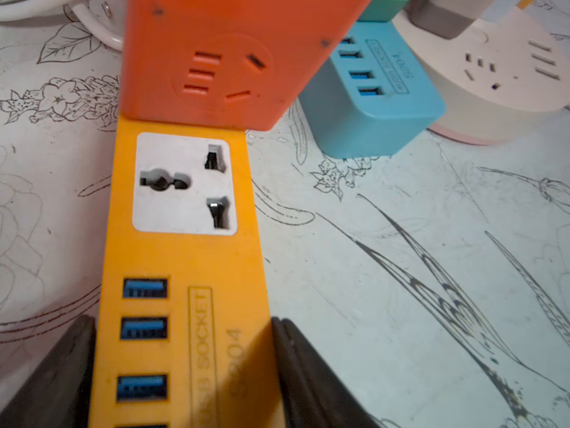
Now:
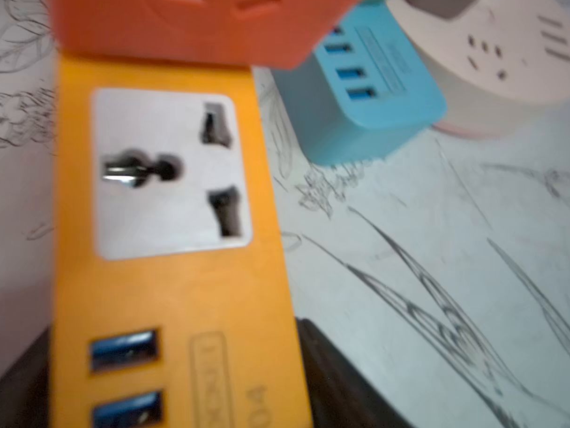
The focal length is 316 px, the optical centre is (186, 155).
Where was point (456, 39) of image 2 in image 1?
[454, 55]
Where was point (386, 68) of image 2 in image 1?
[391, 73]
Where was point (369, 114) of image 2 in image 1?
[377, 108]
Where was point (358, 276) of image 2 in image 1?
[366, 251]
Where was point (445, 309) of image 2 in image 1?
[445, 285]
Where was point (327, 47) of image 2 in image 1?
[341, 53]
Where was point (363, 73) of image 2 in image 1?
[372, 76]
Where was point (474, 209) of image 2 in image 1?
[472, 204]
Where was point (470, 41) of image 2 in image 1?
[467, 58]
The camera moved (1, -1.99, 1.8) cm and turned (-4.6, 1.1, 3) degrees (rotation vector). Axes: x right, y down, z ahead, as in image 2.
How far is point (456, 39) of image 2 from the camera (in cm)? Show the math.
Match in image 1: (454, 55)
Lens distortion: small, but non-square pixels can throw off triangulation
Estimated depth ≈ 14.4 cm
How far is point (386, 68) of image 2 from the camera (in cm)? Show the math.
Match in image 1: (391, 73)
Lens distortion: small
With the camera's turn undone = (391, 73) rotated by (4.6, -1.1, -3) degrees = (382, 36)
Parallax in y = 36 - 68 = -32 px
Pixels from centre = 36 - 155 = -119 px
Depth = (focal length * move down - pixels from centre * move ahead) / parallax = (316 * (-1.99) - (-119) * 1.8) / (-32) = (-628.84 - (-214.2)) / (-32) = -414.64 / (-32) = 13.0 cm
